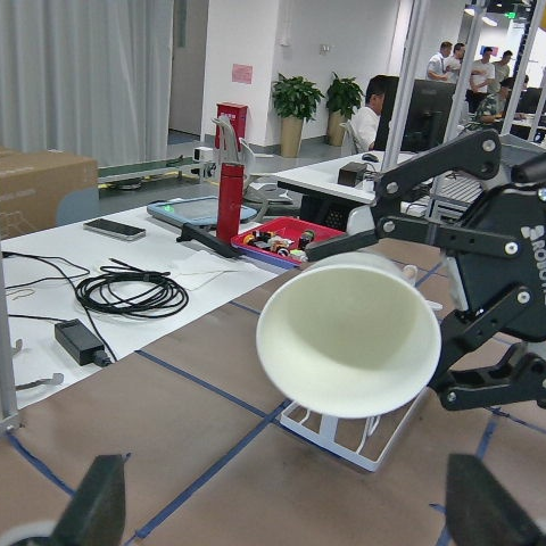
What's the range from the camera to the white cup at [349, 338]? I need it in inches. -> 12.2
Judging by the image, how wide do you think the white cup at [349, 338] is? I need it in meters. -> 0.095
